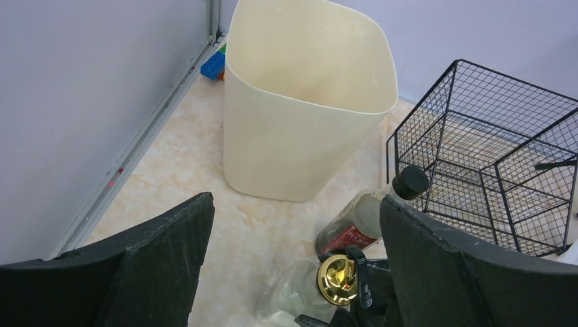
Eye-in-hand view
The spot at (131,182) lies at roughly 47.9 cm from the camera.
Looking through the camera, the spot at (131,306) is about 7.7 cm away.
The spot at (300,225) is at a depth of 51.3 cm.
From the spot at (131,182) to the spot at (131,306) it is 45.9 cm.
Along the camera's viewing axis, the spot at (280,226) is 50.3 cm out.
